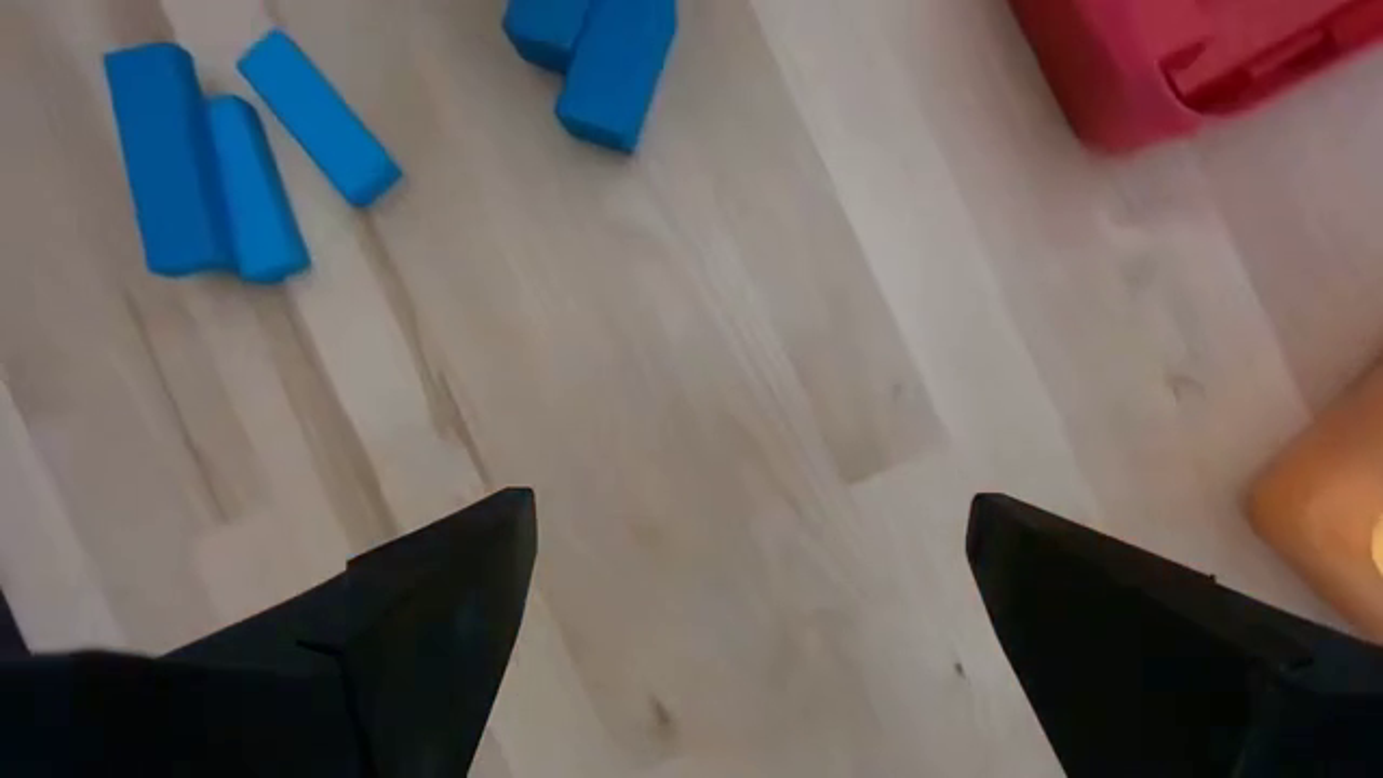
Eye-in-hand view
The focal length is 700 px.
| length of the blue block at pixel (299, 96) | 79 mm |
